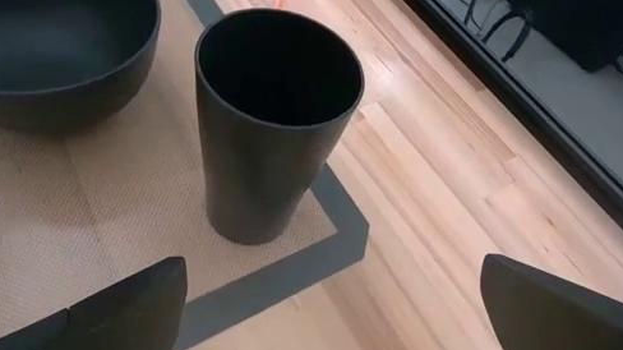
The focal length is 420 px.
The separation between the fingertips and the dark bowl @ <24, 41> measures 12 in.
To reach the dark cup @ <280, 76>, the hand has to go left.
The distance between the lens and the dark cup @ <280, 76> is 9 in.
For pointing at the dark cup @ <280, 76>, the required shift in the wrist image is up.
